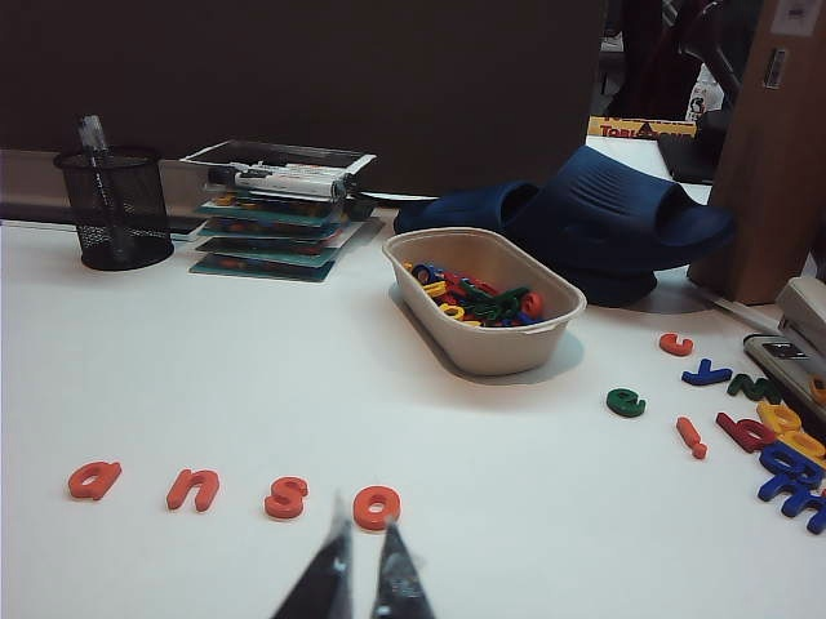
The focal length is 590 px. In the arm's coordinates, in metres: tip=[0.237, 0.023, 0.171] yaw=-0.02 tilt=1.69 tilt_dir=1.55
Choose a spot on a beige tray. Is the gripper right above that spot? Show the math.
Beige tray: at (484, 338)
Spot straight below the gripper: below the image
Offset right in the image ≈ 0.049 m
Offset up in the image ≈ 0.269 m
Image right, in the arm's axes = (cos(yaw), sin(yaw)) = (cos(-0.02), sin(-0.02)) = (1.000, -0.020)
Image up, in the arm's axes = (-sin(yaw), cos(yaw)) = (0.020, 1.000)
Move = offset right × image right + offset up × image up = 0.049 × (1.000, -0.020) + 0.269 × (0.020, 1.000) = (0.054, 0.268) m
Target = tip + move = (0.237, 0.023) + (0.054, 0.268) = (0.291, 0.291) m
Length of the move = √(0.054² + 0.268²) = 0.273 m
Lined up (within 0.02 m)? 0.273 ≥ 0.02, so no
